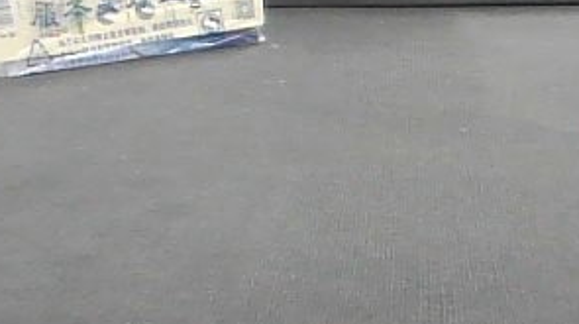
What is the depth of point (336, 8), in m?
0.993
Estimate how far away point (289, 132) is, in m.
0.626
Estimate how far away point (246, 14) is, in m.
0.845
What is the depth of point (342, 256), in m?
0.449
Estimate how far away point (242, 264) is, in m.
0.443
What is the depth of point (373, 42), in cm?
85.2
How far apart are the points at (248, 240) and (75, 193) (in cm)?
12.0
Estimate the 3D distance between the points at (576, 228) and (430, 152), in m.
0.141
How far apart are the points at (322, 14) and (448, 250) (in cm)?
58.3
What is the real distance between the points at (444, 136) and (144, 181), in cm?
19.1
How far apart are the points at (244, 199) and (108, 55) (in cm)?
34.9
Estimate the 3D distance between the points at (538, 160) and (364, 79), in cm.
22.1
